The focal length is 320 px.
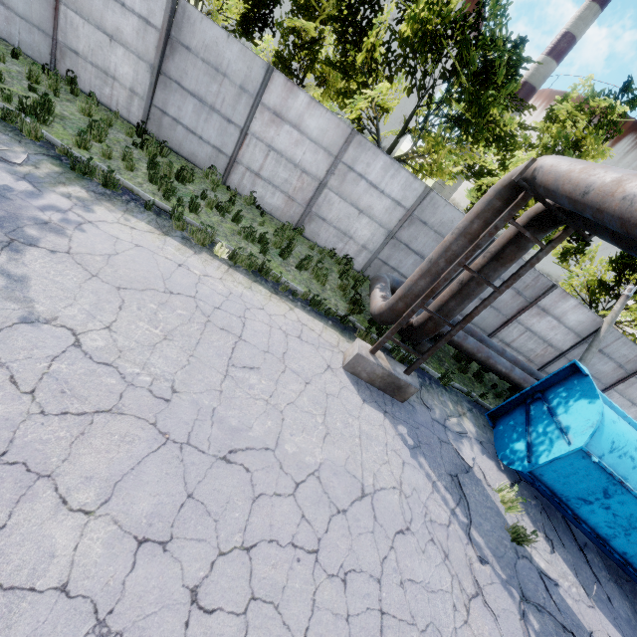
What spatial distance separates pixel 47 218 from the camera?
5625 mm

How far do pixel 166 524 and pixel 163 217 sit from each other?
655 cm

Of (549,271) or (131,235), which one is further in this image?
(549,271)

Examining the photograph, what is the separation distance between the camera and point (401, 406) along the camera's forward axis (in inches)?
296

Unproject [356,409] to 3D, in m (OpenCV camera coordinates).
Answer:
(0.79, 1.88, 6.58)

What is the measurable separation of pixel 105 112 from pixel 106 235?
6513mm

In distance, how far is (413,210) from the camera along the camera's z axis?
34.8 ft

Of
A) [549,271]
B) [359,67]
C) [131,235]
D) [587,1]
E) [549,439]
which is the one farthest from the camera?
[549,271]

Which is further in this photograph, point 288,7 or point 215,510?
point 288,7

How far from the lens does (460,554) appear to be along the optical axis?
5.42 meters

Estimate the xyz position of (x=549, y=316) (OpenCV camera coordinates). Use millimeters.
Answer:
(8764, -94, 12062)

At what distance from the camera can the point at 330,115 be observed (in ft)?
31.2

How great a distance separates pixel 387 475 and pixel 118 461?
4305mm

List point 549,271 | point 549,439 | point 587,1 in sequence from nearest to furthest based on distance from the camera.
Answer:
point 549,439 < point 587,1 < point 549,271

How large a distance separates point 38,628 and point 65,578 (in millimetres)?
322

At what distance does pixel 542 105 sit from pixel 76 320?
331ft

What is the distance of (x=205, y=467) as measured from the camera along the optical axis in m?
4.15

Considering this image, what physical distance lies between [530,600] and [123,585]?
6.49 m

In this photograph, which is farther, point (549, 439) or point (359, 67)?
point (359, 67)

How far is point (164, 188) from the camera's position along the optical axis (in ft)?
27.3

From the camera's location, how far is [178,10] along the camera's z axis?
864 centimetres

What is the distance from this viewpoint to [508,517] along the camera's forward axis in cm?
679

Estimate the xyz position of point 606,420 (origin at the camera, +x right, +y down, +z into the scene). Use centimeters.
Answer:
(601, 213, 665)
